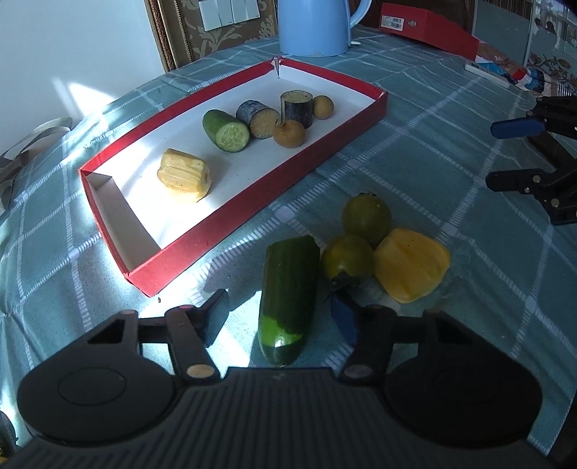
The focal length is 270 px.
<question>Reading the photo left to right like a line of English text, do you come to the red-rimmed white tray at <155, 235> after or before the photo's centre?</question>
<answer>before</answer>
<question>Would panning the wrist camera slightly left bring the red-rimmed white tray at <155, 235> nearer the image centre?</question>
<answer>yes</answer>
